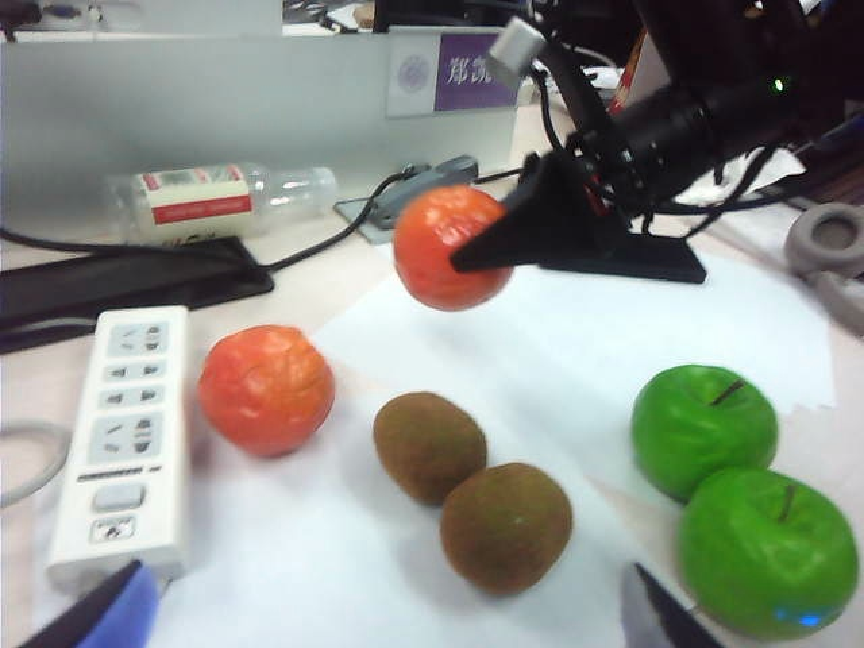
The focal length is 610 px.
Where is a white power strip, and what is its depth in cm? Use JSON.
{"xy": [124, 512], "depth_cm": 28.7}
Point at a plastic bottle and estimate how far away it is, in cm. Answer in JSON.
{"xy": [178, 205], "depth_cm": 50.9}
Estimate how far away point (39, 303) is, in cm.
44.4
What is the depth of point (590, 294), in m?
0.56
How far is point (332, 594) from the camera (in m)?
0.30
